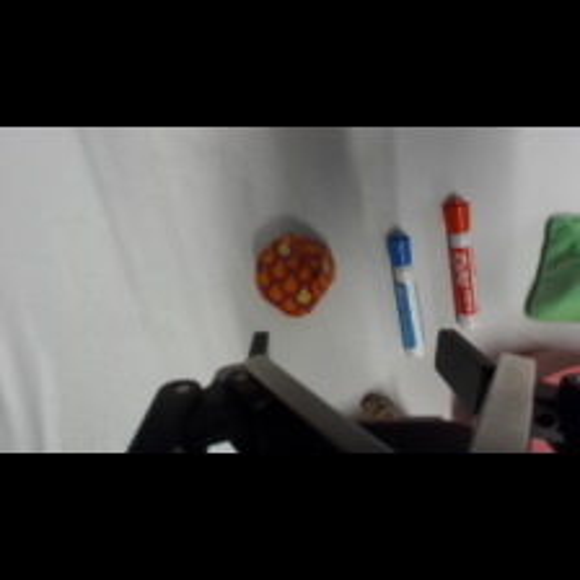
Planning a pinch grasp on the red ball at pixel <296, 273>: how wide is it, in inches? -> 2.4 inches
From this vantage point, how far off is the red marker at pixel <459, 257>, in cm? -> 27.8 centimetres
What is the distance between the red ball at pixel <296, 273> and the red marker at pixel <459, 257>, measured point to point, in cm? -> 14.9 centimetres
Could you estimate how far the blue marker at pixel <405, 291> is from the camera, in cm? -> 28.8 centimetres
